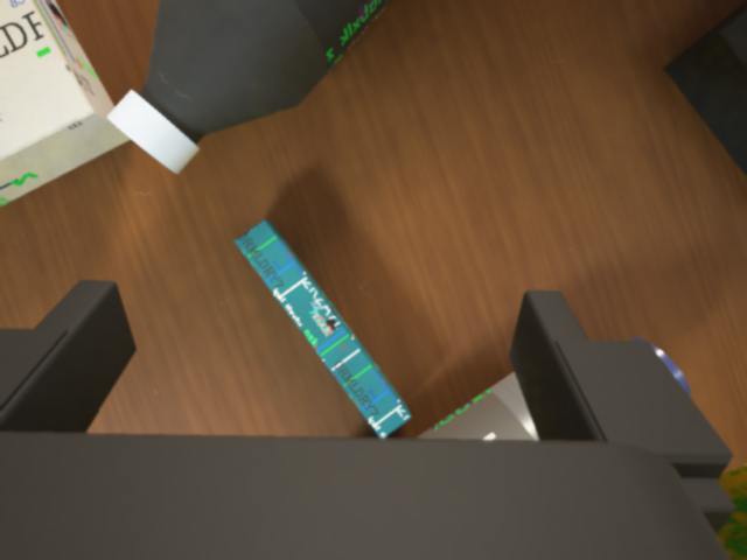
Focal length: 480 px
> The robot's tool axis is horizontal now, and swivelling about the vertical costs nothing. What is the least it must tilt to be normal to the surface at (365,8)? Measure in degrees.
13
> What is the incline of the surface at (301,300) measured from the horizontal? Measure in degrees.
0
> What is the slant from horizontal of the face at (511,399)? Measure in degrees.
69
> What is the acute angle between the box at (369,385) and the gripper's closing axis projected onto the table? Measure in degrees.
52
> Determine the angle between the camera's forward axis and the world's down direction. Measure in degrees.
4
